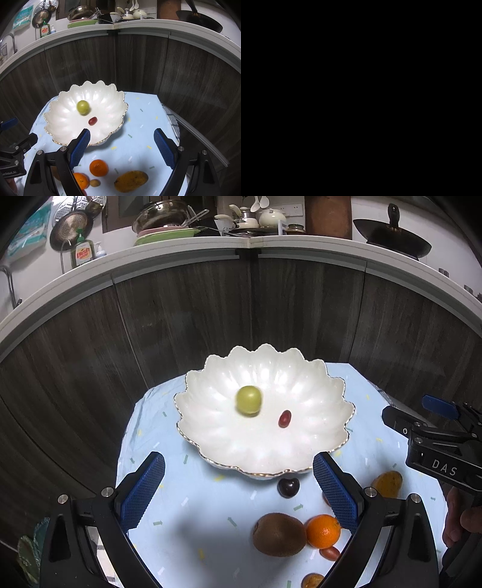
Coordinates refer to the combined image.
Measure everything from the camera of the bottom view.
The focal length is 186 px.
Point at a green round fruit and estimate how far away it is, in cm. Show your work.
Position in the image: (247, 400)
Opposite edges: (247, 416), (249, 385)
Apparent size = √((249 − 247)² + (416 − 385)²) = 31 px
True size ≈ 5.6 cm
Depth = focal length × true size / apparent size = 186 × 5.6 / 31 = 33.6 cm
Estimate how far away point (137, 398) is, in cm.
47.4
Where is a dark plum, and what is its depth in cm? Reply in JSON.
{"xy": [288, 486], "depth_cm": 21.7}
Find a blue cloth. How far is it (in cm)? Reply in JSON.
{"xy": [196, 497], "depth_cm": 22.7}
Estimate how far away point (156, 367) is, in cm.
48.0
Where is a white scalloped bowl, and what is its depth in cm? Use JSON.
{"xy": [316, 389], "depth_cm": 33.3}
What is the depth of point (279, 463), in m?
0.25
